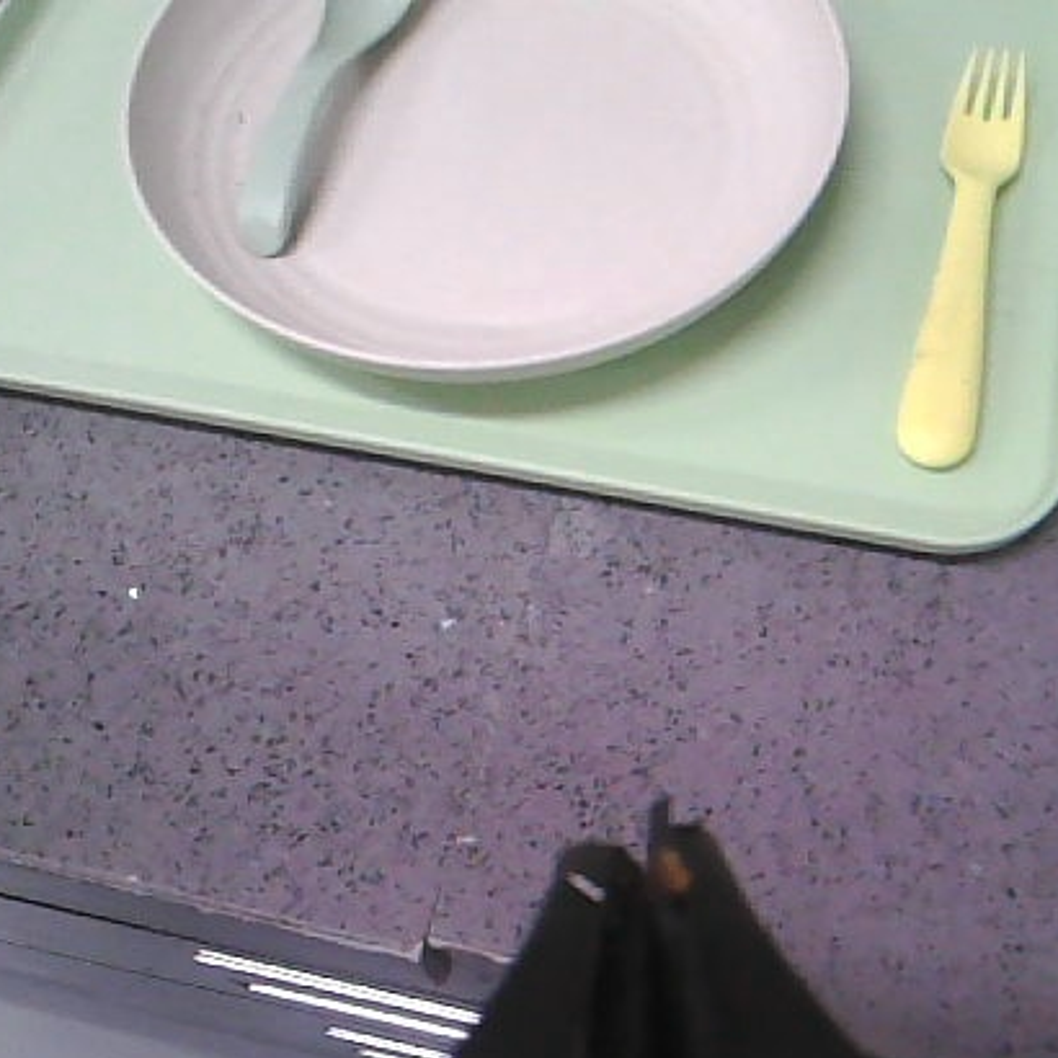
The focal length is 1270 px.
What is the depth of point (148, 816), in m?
0.325
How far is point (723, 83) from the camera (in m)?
0.432
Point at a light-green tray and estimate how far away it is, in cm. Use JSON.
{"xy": [3, 264], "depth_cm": 40.7}
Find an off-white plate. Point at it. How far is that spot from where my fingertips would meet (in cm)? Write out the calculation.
Where the fingertips would meet: at (651, 938), depth ≈ 11.7 cm
Off-white plate: at (561, 179), depth ≈ 41.5 cm
Ahead = object depth − fingertip depth = 41.5 − 11.7 = 29.8 cm
Right of the fingertips ≈ -2.2 cm
Down from the fingertips ≈ -16.5 cm
Distance = √(ahead² + right² + down²) = √(29.8² + (-2.2)² + (-16.5)²) = 34.1 cm
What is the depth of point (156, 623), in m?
0.350
